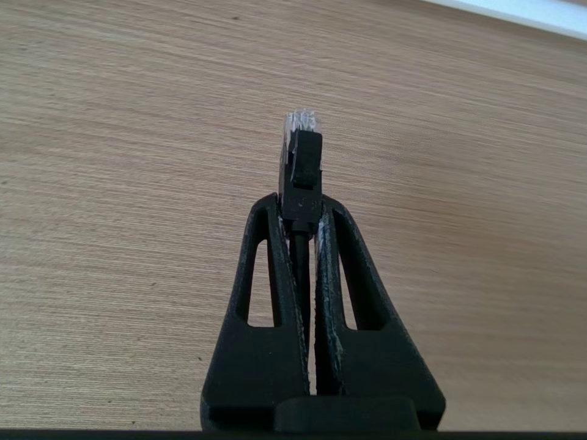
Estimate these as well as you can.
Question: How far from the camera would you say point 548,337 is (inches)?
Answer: about 7.0 in

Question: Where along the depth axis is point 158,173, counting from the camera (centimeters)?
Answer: about 14.5 cm

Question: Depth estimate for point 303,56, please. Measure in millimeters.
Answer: about 170 mm

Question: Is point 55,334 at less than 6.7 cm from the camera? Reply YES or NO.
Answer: NO

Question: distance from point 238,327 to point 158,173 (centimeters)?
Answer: about 8.4 cm

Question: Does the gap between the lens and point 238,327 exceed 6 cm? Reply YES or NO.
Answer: YES

